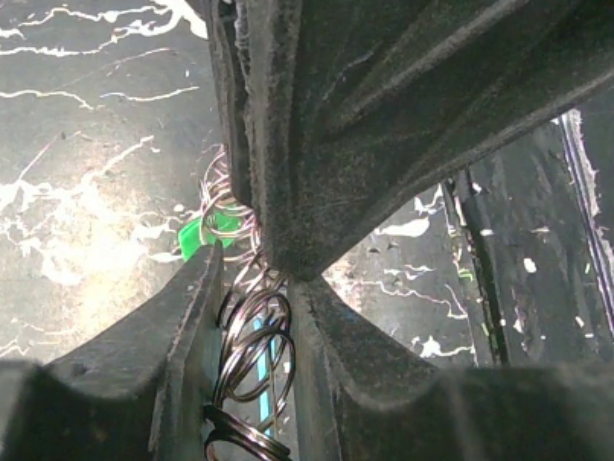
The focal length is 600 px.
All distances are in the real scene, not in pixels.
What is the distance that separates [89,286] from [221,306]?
8.37 inches

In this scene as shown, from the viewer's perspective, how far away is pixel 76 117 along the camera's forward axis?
313 millimetres

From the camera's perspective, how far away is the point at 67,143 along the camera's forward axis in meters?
0.308

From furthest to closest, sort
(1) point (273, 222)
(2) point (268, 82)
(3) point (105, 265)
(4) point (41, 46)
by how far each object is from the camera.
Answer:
(4) point (41, 46) → (3) point (105, 265) → (1) point (273, 222) → (2) point (268, 82)

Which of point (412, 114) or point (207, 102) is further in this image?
point (207, 102)

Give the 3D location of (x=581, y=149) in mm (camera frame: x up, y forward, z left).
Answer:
(47, 356, -158)

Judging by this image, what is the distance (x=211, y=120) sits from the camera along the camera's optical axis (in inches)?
12.79

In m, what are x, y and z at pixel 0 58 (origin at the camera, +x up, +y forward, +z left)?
(0.096, 0.313, 0.170)

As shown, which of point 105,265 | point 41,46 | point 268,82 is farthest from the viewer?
point 41,46

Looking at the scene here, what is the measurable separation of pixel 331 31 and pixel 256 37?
0.010 metres

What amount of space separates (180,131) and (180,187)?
3.2 centimetres

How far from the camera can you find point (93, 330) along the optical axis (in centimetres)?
28.9

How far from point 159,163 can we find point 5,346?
0.388ft

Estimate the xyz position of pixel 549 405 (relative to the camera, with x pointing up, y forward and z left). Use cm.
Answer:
(-0.9, 3.4, -1.3)

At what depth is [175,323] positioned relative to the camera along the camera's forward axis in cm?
9.5

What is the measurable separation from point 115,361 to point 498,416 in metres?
0.059

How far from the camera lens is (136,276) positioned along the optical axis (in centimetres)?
29.9

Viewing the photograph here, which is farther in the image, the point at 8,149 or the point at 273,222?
the point at 8,149

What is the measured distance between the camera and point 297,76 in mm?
84

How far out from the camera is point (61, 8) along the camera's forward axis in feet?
1.071

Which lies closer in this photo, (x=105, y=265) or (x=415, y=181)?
(x=415, y=181)

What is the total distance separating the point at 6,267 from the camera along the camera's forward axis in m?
0.289

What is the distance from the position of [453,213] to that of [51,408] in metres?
0.322
